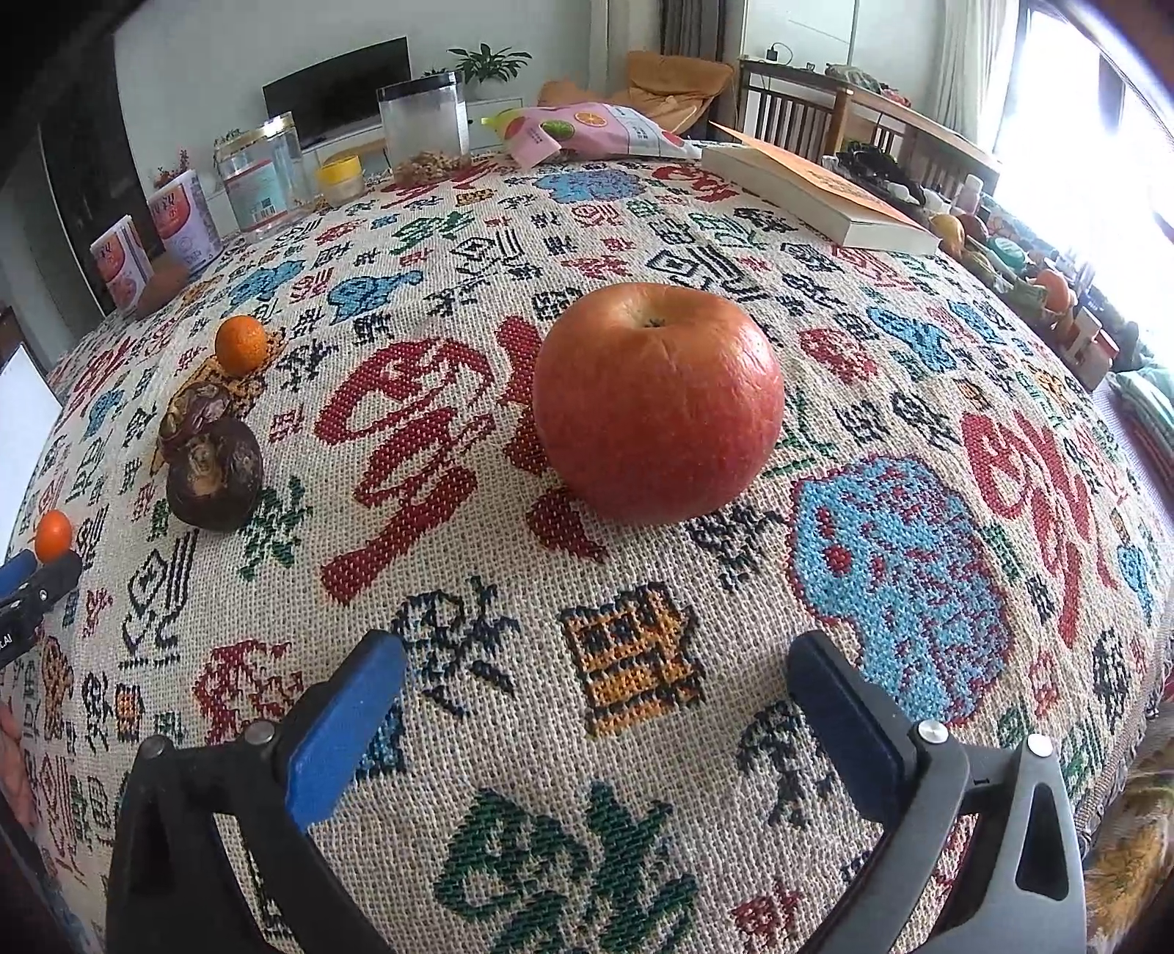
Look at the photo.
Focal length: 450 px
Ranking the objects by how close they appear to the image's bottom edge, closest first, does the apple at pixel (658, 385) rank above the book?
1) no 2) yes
2)
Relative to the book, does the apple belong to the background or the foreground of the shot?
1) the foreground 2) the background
1)
